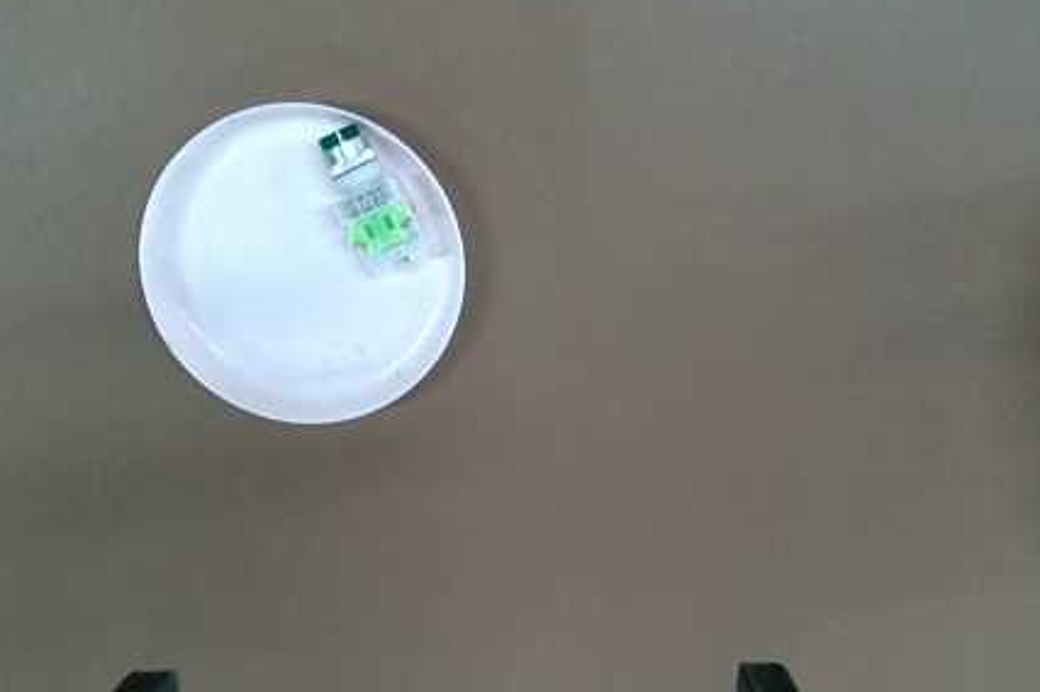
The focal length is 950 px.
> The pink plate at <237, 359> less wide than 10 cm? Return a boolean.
False
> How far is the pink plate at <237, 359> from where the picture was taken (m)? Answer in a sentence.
The camera sees the pink plate at <237, 359> at a depth of 0.566 m.
